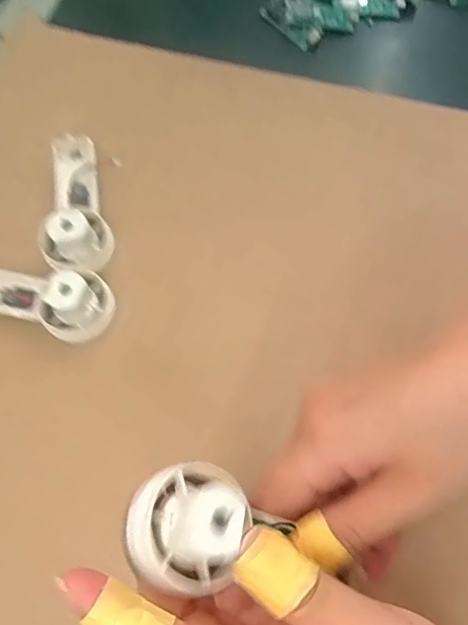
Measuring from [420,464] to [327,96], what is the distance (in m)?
0.272

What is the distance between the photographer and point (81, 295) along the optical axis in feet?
0.996

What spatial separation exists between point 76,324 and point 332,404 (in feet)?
0.535

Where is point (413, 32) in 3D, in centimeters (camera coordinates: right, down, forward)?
(13.3, -20.5, 42.0)

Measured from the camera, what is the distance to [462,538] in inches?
10.10

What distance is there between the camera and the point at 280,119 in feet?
1.228

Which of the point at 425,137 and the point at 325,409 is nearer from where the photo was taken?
the point at 325,409

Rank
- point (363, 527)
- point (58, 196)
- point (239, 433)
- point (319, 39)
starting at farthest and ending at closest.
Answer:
point (319, 39) > point (58, 196) > point (239, 433) > point (363, 527)

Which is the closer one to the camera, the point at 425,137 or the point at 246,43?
the point at 425,137

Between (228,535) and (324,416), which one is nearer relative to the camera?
(228,535)

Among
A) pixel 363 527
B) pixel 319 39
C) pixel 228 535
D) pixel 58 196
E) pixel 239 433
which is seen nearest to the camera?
pixel 228 535

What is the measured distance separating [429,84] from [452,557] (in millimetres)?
327

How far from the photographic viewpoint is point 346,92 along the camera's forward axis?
379 mm

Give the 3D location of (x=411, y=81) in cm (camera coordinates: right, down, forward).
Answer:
(13.0, -16.8, 41.5)

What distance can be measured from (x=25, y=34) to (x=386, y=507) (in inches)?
16.41

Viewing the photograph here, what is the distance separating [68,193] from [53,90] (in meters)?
0.088

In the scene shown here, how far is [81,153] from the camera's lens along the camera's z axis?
366 millimetres

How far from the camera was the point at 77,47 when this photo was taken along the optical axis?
415mm

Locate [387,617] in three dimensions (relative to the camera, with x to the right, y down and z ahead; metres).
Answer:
(0.048, 0.095, 0.166)

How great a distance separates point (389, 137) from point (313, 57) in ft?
0.299

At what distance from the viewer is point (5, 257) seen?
351mm

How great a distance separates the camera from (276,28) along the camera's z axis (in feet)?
1.378

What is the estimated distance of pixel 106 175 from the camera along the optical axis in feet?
1.178
